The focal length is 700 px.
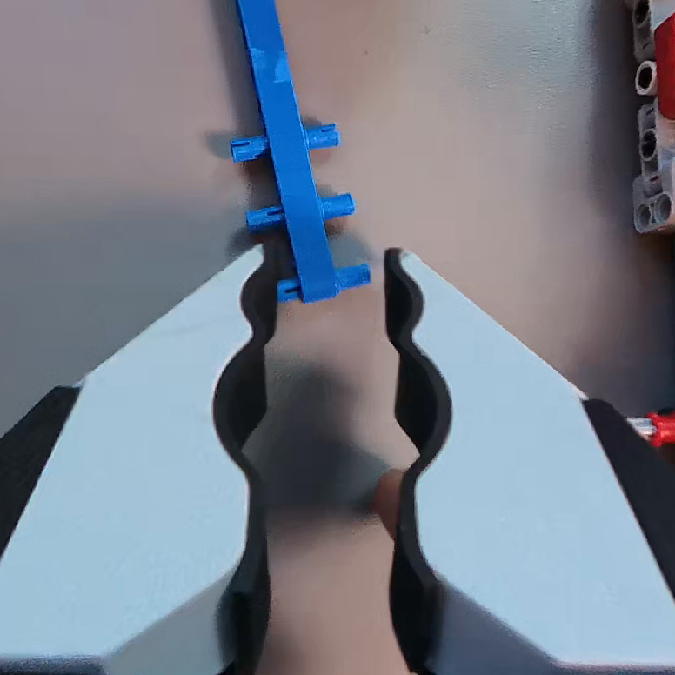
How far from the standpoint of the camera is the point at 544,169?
6.53 inches

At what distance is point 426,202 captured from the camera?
16.1cm

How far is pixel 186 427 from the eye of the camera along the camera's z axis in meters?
0.09

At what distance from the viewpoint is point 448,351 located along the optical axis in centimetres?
10.2

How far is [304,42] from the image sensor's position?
6.29 inches

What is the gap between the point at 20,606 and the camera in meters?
0.07

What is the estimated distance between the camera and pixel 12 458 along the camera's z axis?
84 mm

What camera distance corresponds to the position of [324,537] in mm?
153

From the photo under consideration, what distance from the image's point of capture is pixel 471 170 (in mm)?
163
